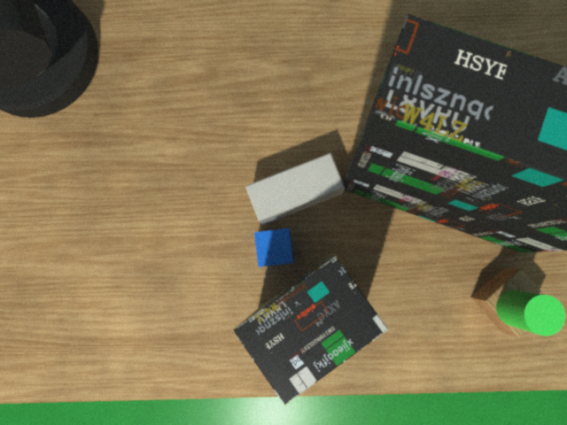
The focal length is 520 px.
How much further away from here is the block @ [295, 189] than the box @ [309, 329]?
(A) 13.2 cm
(B) 8.6 cm
-> (A) 13.2 cm
Next: the cylinder @ [531, 312] or the spot at [444, 65], which is closer to the camera?
(A) the spot at [444, 65]
(B) the cylinder @ [531, 312]
-> (A) the spot at [444, 65]
Depth check: which is nearer the camera, the spot at [318, 2] or the spot at [435, 135]?
(A) the spot at [318, 2]
(B) the spot at [435, 135]
-> (B) the spot at [435, 135]
What depth does the camera see the spot at [19, 75] at?
(A) 71.4 cm
(B) 143.6 cm
(C) 50.4 cm
(D) 101.3 cm
-> (C) 50.4 cm
